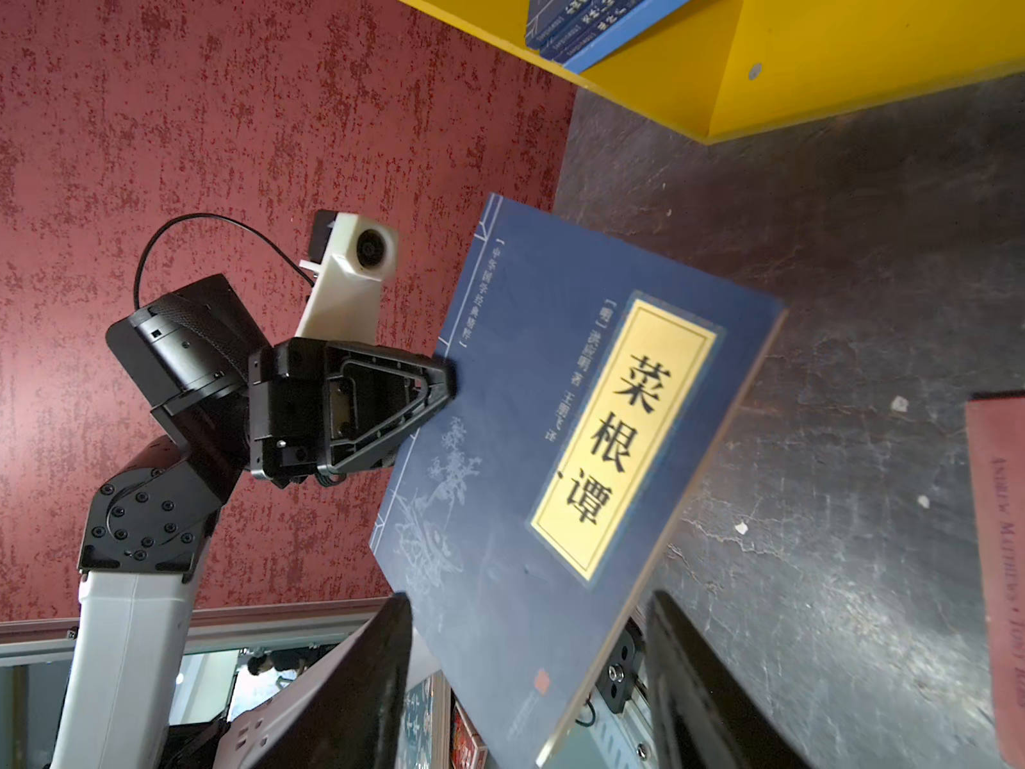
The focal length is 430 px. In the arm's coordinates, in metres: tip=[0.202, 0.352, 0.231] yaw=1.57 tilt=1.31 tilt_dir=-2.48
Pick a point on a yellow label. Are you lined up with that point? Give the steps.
Yellow label: pixel (663, 345)
Spot straight below the gripper: (1005, 591)
Gap right in the image: about -0.002 m
Gap up in the image: about 0.074 m
Image right, in the arm's axes = (cos(yaw), sin(yaw)) = (cos(1.57), sin(1.57)) = (0.001, 1.000)
Image up, in the arm's axes = (-sin(yaw), cos(yaw)) = (-1.000, 0.001)
Move = gap right * image right + gap up * image up = -0.002 * (0.001, 1.000) + 0.074 * (-1.000, 0.001) = (-0.074, -0.002) m
Goal = tip + move = (0.202, 0.352) + (-0.074, -0.002) = (0.128, 0.350) m
Length of the move = sqrt((-0.074)^2 + (-0.002)^2) = 0.074 m
Lined up (within 0.02 m)? 0.074 >= 0.02, so no
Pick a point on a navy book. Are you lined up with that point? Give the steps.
Navy book: pixel (607, 348)
Spot straight below the gripper: (1005, 591)
Gap right in the image: about -0.019 m
Gap up in the image: about 0.078 m
Image right, in the arm's axes = (cos(yaw), sin(yaw)) = (cos(1.57), sin(1.57)) = (0.001, 1.000)
Image up, in the arm's axes = (-sin(yaw), cos(yaw)) = (-1.000, 0.001)
Move = gap right * image right + gap up * image up = -0.019 * (0.001, 1.000) + 0.078 * (-1.000, 0.001) = (-0.078, -0.019) m
Goal = tip + move = (0.202, 0.352) + (-0.078, -0.019) = (0.124, 0.333) m
Length of the move = sqrt((-0.078)^2 + (-0.019)^2) = 0.080 m
Lined up (within 0.02 m)? 0.080 >= 0.02, so no
